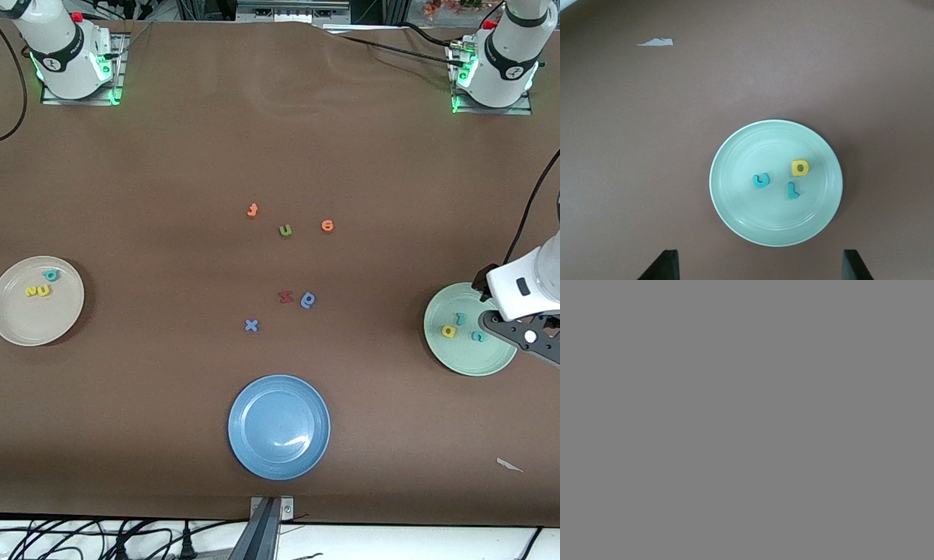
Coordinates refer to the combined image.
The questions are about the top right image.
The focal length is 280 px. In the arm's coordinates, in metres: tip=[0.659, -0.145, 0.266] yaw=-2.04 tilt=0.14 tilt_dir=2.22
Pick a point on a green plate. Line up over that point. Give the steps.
Green plate: pixel (755, 215)
Spot straight below the gripper: (783, 154)
Error right in the picture ≈ -0.045 m
Error up in the picture ≈ -0.099 m
Picture right, in the arm's axes = (cos(yaw), sin(yaw)) = (cos(-2.04), sin(-2.04)) = (-0.452, -0.892)
Picture up, in the arm's axes = (-sin(yaw), cos(yaw)) = (0.892, -0.452)
Move = error right * picture right + error up * picture up = -0.045 * (-0.452, -0.892) + (-0.099) * (0.892, -0.452) = (-0.068, 0.085) m
Target = tip + move = (0.659, -0.145) + (-0.068, 0.085) = (0.591, -0.060) m
Distance to move = sqrt((-0.068)^2 + 0.085^2) = 0.109 m
Lined up to begin with (within 0.02 m)? 0.109 >= 0.02, so no
